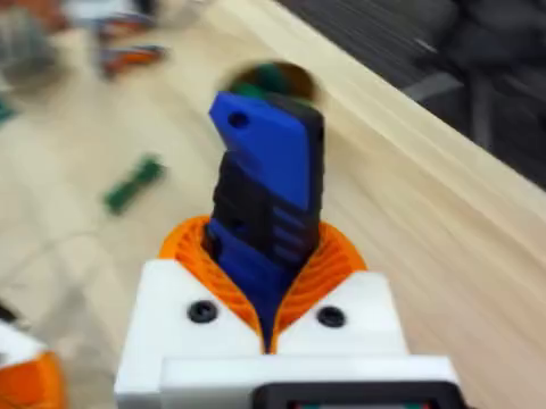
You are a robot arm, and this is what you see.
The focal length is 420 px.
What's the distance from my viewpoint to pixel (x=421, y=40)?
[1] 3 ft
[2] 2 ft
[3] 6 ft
[3] 6 ft

